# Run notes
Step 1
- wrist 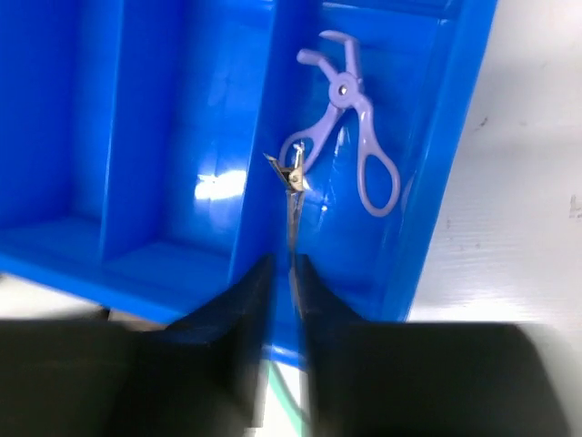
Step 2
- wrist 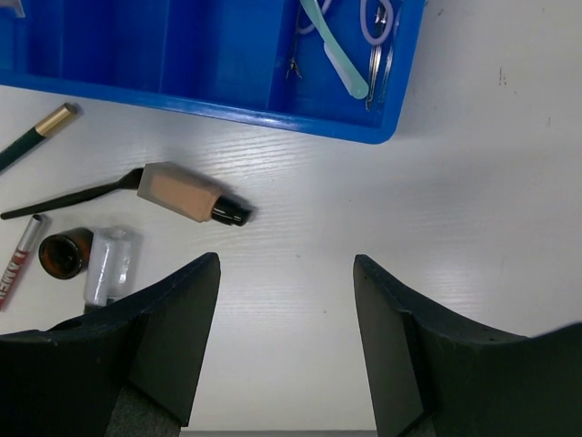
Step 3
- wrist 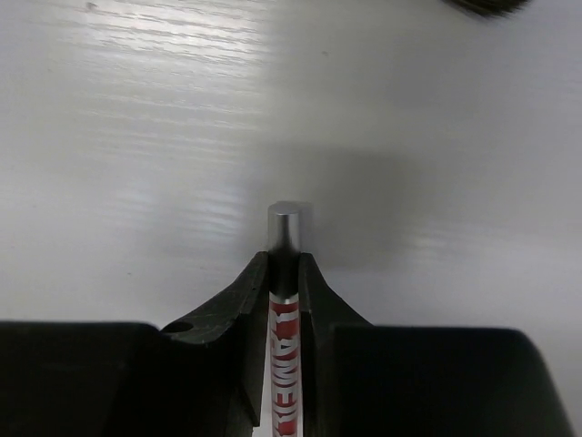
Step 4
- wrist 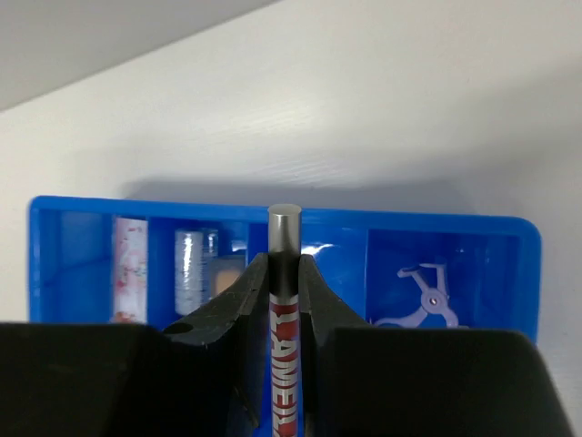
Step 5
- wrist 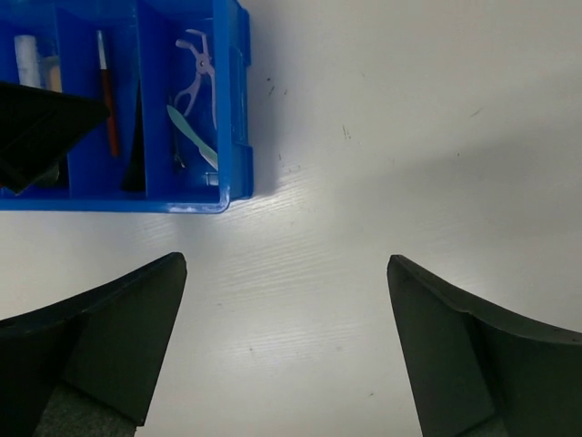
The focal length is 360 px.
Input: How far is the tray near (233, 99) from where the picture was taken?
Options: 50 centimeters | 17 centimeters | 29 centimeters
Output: 29 centimeters
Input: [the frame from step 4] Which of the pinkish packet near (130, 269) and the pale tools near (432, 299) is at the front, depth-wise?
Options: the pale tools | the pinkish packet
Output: the pale tools
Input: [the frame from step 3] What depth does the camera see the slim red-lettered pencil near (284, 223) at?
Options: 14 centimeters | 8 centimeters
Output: 14 centimeters
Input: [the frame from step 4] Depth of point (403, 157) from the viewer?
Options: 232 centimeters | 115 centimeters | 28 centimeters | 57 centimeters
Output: 28 centimeters
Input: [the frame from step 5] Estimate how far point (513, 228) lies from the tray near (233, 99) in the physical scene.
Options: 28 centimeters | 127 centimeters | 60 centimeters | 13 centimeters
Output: 28 centimeters
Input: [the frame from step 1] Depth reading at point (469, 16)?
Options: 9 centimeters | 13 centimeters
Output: 13 centimeters
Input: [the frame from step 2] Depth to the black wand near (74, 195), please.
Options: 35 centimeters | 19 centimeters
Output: 35 centimeters
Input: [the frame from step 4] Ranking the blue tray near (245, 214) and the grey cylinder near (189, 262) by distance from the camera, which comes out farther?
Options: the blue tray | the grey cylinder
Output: the grey cylinder
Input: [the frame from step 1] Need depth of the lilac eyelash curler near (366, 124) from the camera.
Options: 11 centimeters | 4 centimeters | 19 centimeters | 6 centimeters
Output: 19 centimeters
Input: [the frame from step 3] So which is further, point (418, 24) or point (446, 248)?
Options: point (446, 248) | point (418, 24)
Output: point (446, 248)
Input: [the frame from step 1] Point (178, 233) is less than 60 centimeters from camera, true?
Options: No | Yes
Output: Yes
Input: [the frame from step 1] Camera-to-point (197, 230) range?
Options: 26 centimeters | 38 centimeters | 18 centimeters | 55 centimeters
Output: 26 centimeters
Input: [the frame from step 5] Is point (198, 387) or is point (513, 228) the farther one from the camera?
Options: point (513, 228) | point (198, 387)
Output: point (198, 387)
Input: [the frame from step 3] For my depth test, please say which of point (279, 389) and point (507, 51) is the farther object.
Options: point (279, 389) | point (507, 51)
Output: point (279, 389)
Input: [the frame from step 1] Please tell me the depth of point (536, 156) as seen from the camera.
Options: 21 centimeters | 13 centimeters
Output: 21 centimeters
